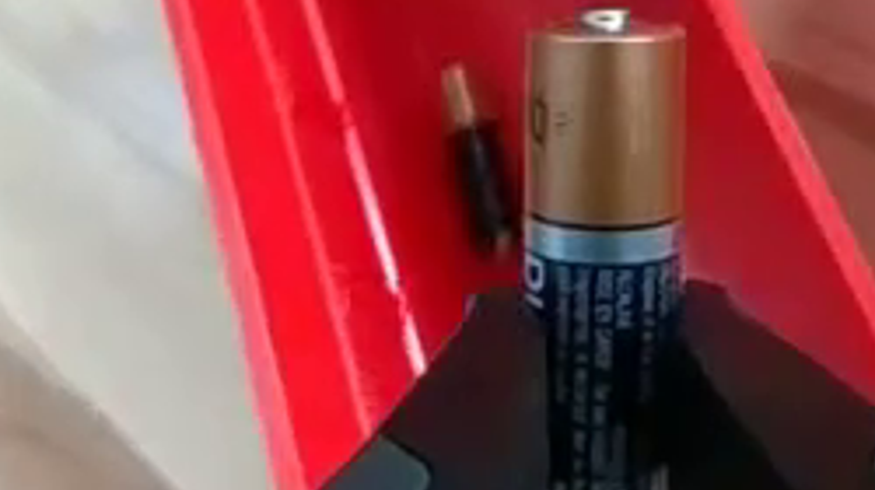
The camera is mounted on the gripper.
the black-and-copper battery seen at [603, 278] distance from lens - 92mm
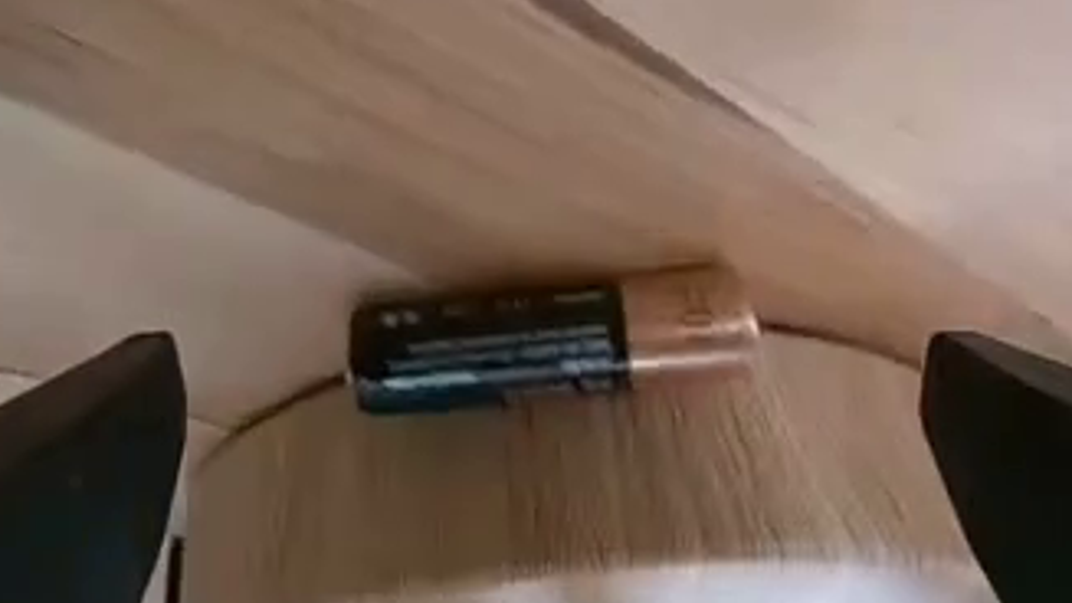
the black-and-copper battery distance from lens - 133mm
